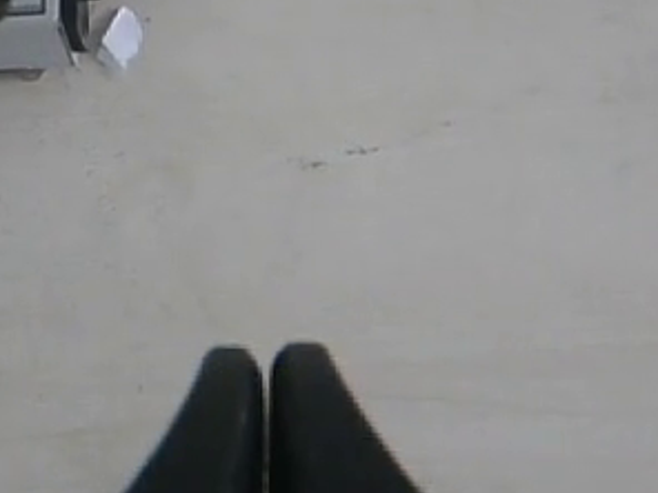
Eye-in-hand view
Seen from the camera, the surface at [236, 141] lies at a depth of 33.5 centimeters.
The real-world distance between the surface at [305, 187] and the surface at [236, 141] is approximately 2.6 centimeters.
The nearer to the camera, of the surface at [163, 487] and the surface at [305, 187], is the surface at [163, 487].
